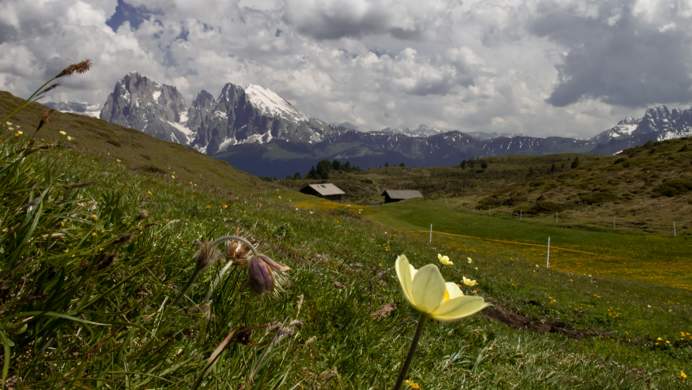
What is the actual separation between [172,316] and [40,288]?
702 mm

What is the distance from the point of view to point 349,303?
3.34 metres

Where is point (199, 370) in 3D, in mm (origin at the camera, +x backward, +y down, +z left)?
(-1660, 865, 725)

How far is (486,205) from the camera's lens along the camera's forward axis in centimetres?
5928

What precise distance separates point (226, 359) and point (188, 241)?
5.82 ft

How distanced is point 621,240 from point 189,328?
4229 cm

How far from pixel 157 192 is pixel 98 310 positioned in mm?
7309

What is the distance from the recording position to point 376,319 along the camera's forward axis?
3.31 m

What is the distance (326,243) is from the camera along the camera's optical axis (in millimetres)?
8555

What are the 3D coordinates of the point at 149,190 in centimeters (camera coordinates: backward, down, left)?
(-761, -10, 445)

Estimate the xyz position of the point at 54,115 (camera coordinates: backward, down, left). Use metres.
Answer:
(-60.12, -14.29, 52.11)

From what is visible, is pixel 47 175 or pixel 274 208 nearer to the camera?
pixel 47 175

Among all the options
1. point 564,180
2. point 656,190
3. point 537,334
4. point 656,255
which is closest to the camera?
point 537,334

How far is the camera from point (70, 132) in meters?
47.7

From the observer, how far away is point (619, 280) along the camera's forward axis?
21047 mm

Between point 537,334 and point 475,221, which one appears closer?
point 537,334

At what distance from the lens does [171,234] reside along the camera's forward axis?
9.94 ft

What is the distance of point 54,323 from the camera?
1529mm

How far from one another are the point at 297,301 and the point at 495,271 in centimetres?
1600

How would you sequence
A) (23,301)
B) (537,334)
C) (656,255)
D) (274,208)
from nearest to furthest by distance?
(23,301) < (537,334) < (274,208) < (656,255)

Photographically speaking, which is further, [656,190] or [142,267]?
[656,190]

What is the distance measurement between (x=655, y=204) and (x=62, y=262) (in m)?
57.3

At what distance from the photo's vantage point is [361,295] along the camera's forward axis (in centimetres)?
399
